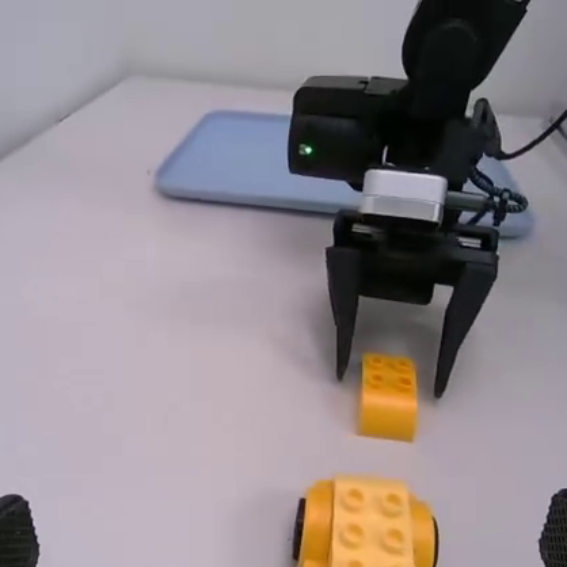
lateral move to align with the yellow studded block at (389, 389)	right by 5.7 centimeters
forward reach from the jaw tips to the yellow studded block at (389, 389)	18.4 centimeters
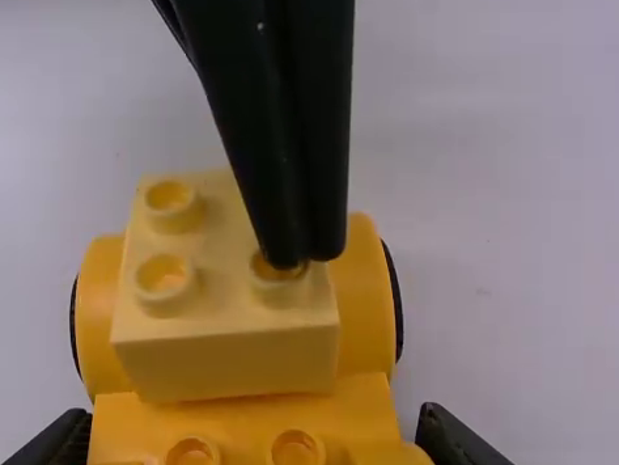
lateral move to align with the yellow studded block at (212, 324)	left by 0.6 centimeters
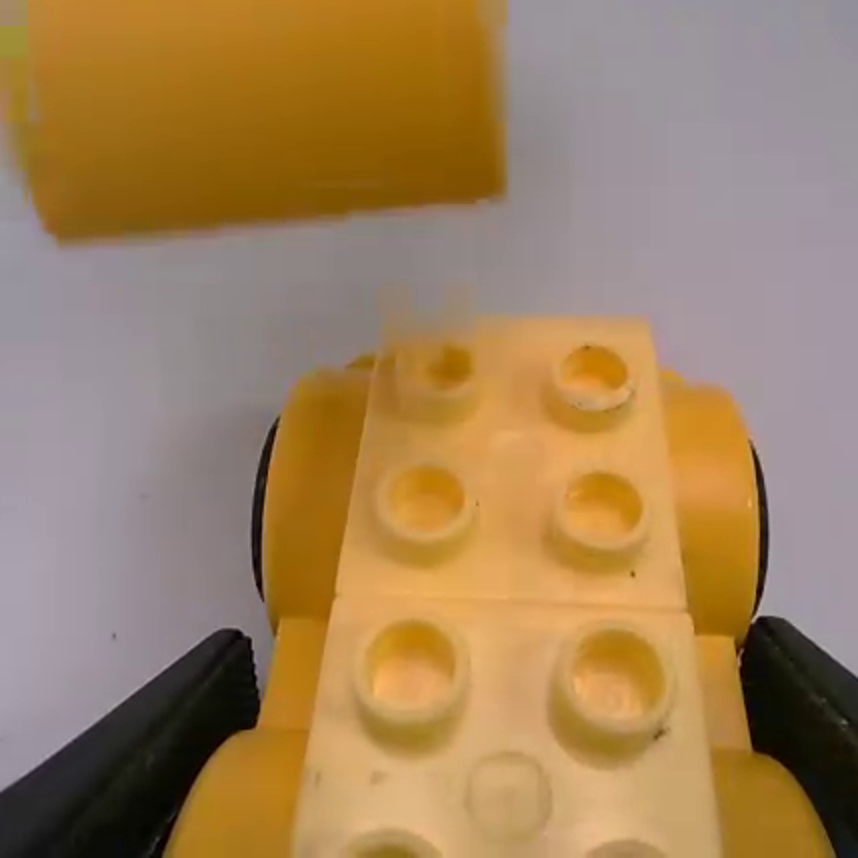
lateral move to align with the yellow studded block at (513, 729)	right by 0.1 centimeters
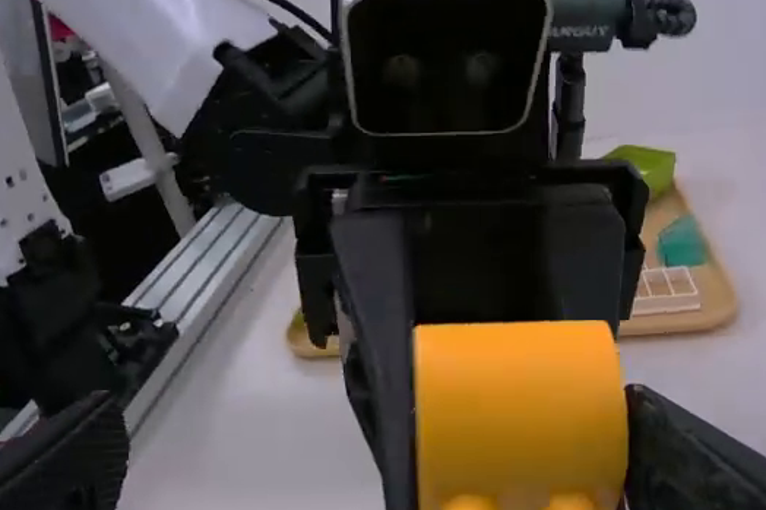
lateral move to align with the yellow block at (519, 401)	right by 2.1 centimeters
